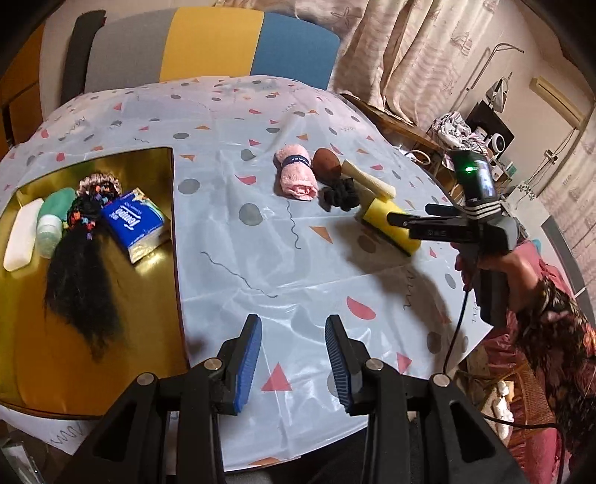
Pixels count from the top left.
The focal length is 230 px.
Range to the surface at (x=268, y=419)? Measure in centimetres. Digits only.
15.4

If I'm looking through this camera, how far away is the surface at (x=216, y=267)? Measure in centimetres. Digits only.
21.4

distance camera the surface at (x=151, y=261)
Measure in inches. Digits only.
7.7

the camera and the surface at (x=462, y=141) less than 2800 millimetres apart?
Yes.

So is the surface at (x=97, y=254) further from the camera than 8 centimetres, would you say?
Yes.

